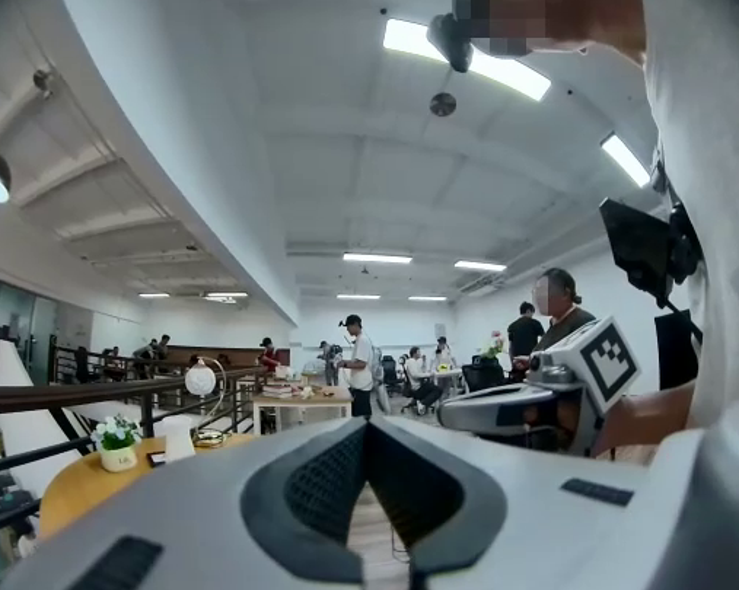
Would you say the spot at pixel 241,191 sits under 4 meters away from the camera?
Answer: Yep
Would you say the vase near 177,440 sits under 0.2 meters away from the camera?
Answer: Nope
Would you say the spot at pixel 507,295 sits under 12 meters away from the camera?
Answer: Yep
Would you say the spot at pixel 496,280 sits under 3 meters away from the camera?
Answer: Nope
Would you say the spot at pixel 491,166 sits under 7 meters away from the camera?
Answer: Yep
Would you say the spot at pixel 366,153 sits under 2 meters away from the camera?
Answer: Nope
